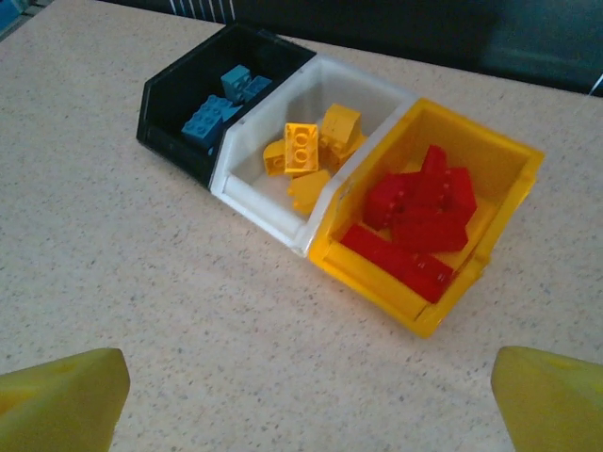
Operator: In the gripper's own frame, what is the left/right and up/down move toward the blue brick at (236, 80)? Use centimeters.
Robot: The in-plane displacement from the gripper axis to the blue brick at (236, 80) amounts to 8.4 cm left and 3.8 cm up.
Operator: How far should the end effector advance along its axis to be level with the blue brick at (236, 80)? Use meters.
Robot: I'd say 0.407 m.
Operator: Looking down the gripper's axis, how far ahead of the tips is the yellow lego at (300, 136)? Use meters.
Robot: 0.296 m along the approach axis.
